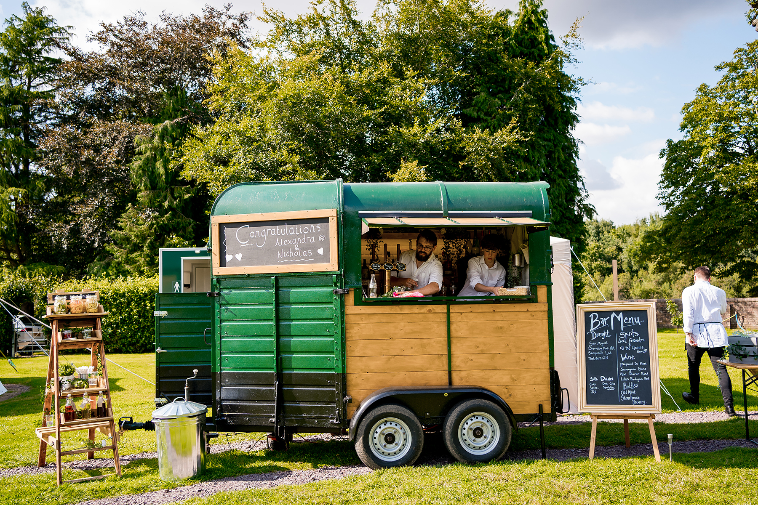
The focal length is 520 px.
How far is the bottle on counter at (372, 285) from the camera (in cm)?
614.5
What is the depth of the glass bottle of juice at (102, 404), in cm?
619.5
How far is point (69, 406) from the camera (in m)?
6.074
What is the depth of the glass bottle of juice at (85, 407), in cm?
619.5
